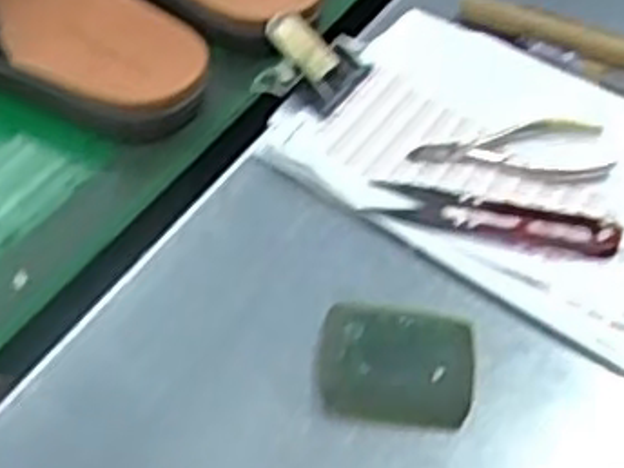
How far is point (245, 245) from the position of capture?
0.537 metres

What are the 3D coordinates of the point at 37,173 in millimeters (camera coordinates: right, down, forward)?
(-143, -32, 584)

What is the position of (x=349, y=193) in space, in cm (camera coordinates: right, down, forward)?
(1.8, -2.0, 56.2)

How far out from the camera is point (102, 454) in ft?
1.448

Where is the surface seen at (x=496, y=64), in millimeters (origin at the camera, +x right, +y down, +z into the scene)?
(102, -94, 634)

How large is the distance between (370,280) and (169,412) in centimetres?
12.0

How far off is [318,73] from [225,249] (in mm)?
122

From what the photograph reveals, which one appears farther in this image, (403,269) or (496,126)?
(496,126)

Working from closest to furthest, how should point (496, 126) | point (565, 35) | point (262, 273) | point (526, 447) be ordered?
point (526, 447) → point (262, 273) → point (496, 126) → point (565, 35)

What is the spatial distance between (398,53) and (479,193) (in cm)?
10.9

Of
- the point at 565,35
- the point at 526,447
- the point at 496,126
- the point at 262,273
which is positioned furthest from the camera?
the point at 565,35

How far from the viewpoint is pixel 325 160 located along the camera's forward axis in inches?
22.57

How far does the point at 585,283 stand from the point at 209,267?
0.573 feet

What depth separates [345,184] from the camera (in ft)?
1.854

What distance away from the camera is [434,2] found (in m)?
0.685

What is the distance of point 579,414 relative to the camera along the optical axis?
48.6 centimetres

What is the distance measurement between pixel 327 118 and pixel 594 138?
0.459 ft

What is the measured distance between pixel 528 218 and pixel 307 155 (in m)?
0.115

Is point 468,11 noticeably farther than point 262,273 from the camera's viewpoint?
Yes

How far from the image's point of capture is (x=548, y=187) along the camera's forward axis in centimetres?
57.0

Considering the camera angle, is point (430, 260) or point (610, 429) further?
point (430, 260)

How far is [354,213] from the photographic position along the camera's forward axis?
1.818 feet

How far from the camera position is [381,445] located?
18.35 inches
